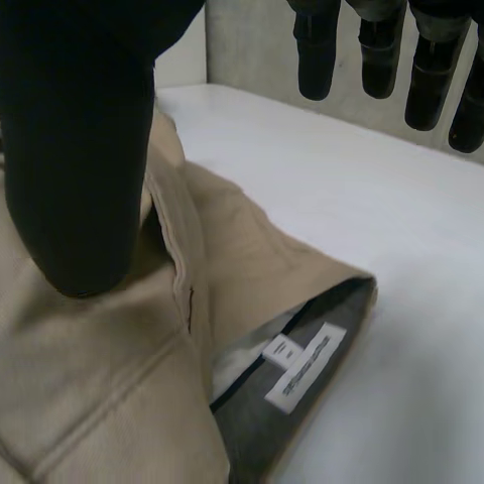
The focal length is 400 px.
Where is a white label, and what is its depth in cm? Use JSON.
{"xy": [297, 378], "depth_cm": 23.0}
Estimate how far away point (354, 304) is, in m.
0.284
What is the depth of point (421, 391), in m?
0.237
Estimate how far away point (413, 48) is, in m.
0.611
